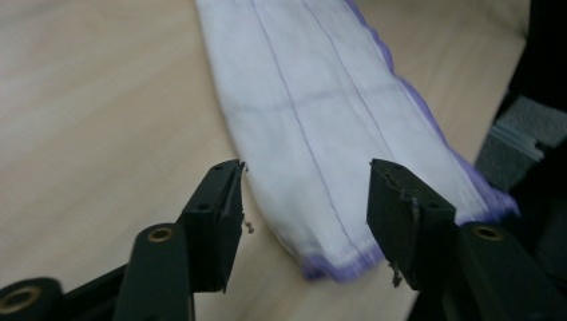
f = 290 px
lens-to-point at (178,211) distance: 5.5 inches
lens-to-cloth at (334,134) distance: 7.1 inches
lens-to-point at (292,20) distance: 9.4 inches
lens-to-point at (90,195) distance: 5.4 inches
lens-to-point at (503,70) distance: 9.9 inches
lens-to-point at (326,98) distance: 7.7 inches
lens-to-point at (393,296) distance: 5.3 inches
